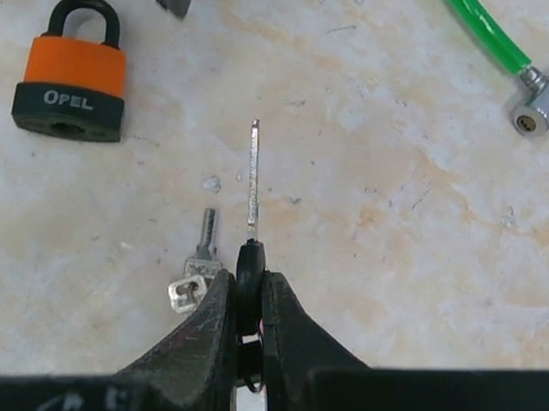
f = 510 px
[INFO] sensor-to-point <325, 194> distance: 265 mm
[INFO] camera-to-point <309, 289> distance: 252 mm
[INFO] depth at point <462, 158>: 292 mm
